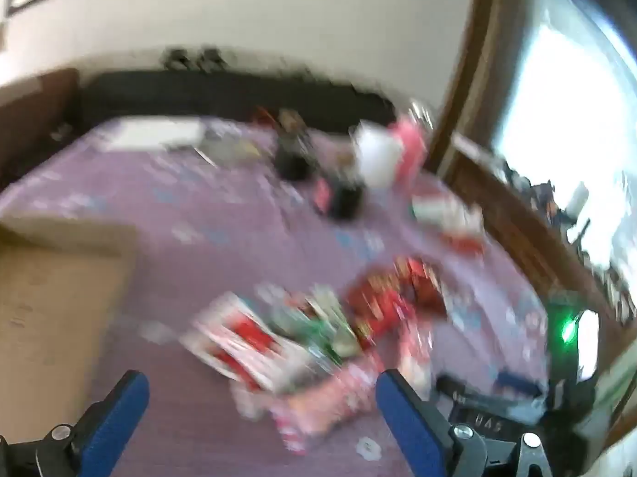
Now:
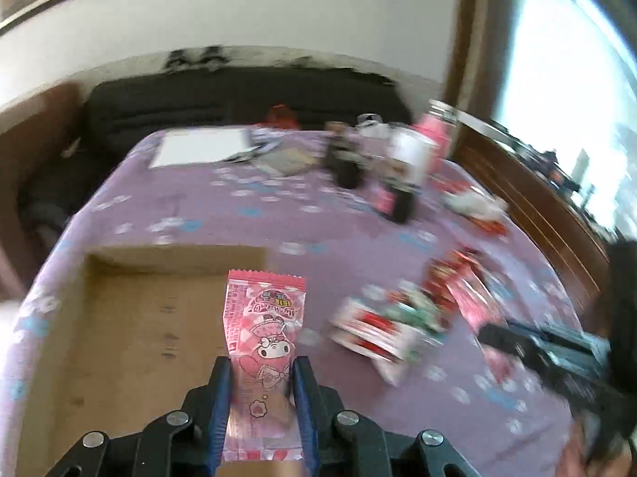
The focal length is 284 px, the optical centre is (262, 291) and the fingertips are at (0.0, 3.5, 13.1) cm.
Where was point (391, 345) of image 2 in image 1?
[258, 370]
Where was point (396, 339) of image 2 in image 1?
[270, 363]
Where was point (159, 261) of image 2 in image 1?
[49, 235]
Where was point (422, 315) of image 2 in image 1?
[324, 330]
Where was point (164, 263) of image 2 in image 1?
[53, 237]
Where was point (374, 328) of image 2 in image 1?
[244, 342]
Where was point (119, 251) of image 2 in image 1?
[19, 222]
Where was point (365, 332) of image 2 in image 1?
[230, 345]
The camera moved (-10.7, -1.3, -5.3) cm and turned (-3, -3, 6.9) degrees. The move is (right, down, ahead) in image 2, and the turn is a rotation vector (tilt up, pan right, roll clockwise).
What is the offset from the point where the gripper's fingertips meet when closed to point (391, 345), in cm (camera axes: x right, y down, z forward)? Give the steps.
Match in image 1: (258, 370)
Lens distortion: too large to triangulate
Estimated depth ≈ 23.6 cm
Right of the camera ≈ 11.8 cm
Down from the camera ≈ 4.9 cm
Offset = (right, down, depth) - fingertips = (11.8, 4.9, 23.6) - (0.0, 3.5, 13.1) = (11.8, 1.4, 10.5) cm
Would closing now pinch that exact spot? no
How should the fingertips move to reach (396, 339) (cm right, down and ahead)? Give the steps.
Match in image 1: (270, 363)
Lens distortion: too large to triangulate
Estimated depth ≈ 23.9 cm
Right of the camera ≈ 12.4 cm
Down from the camera ≈ 4.5 cm
Offset = (right, down, depth) - fingertips = (12.4, 4.5, 23.9) - (0.0, 3.5, 13.1) = (12.4, 1.0, 10.8) cm
Would closing now pinch that exact spot? no
